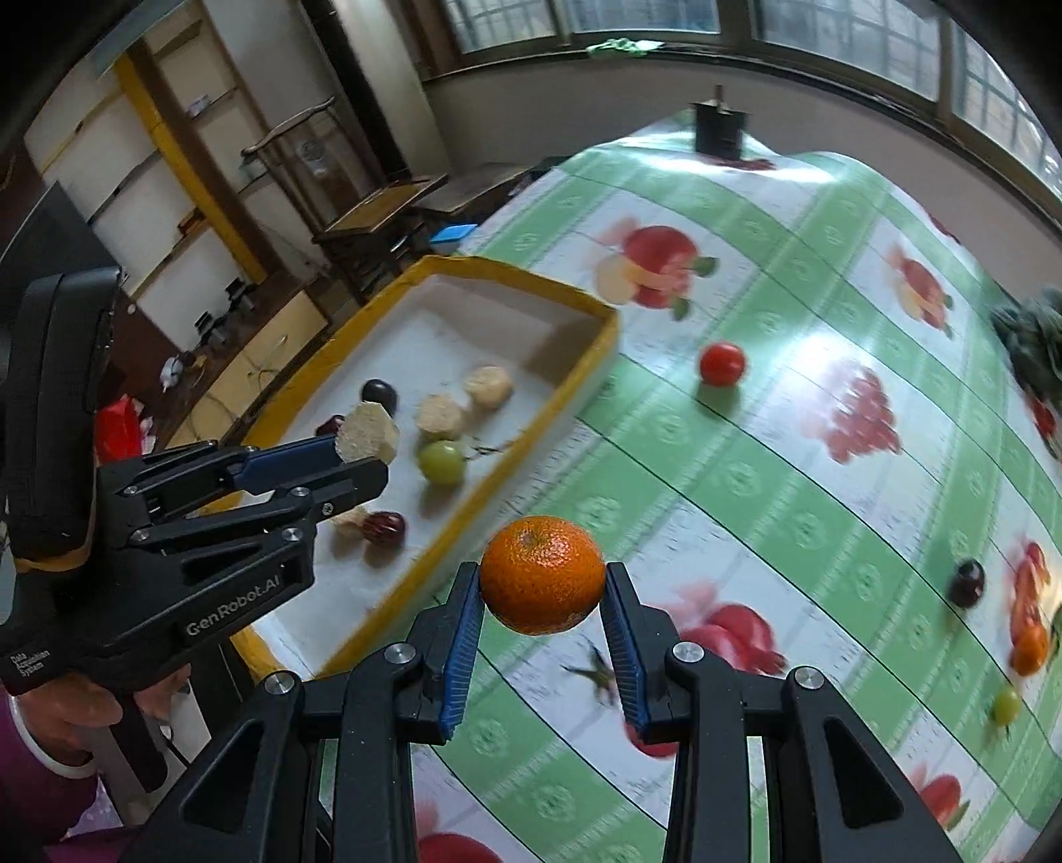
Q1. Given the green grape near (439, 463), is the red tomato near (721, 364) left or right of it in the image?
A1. right

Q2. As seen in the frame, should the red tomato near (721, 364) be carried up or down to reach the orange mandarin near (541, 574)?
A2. down

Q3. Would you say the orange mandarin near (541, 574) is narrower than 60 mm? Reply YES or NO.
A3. YES

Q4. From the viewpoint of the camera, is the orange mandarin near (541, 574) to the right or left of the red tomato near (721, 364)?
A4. left

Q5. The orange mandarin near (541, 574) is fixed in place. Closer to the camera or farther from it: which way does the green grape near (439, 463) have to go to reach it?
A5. closer

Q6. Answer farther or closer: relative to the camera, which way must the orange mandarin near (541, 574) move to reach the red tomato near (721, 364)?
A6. farther

